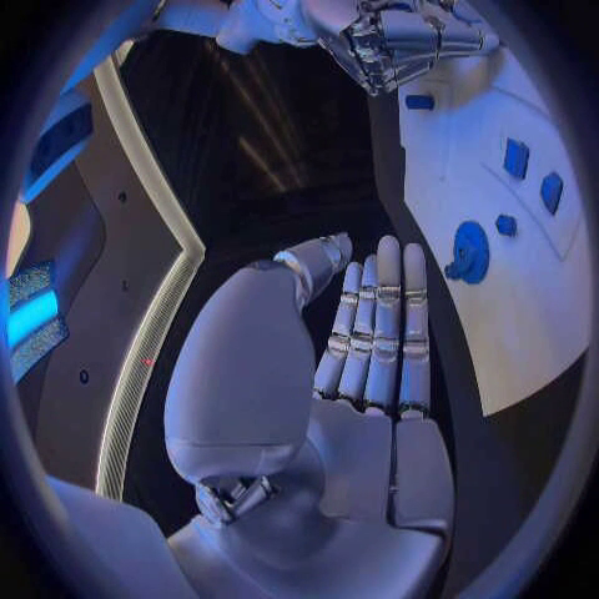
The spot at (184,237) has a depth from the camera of 4 feet.
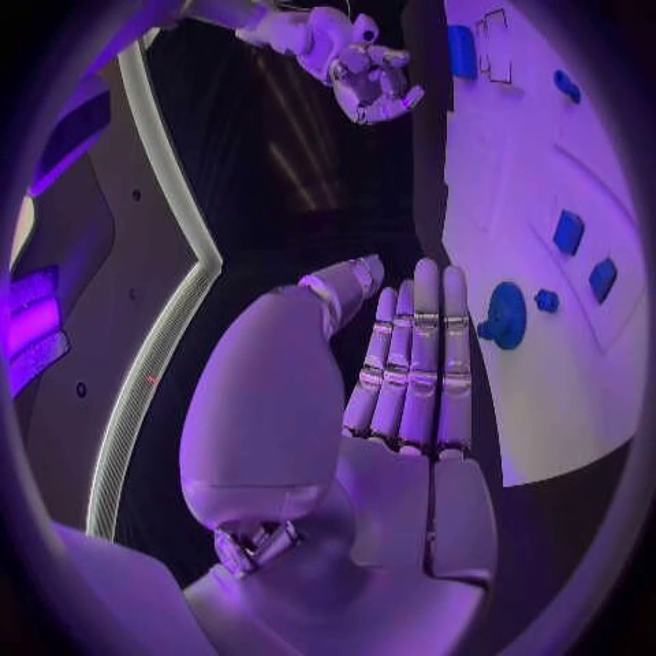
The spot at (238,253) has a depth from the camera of 5 feet.
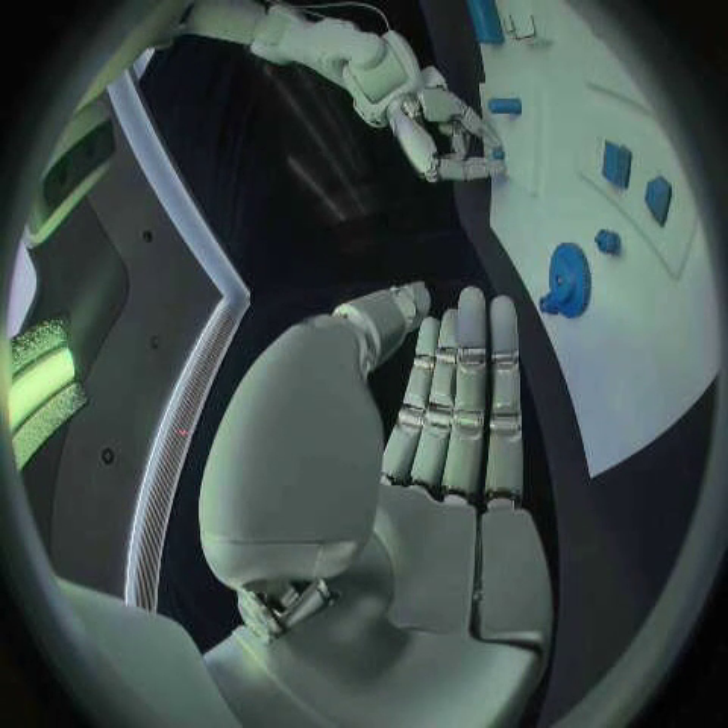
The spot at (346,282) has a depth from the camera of 4 feet.
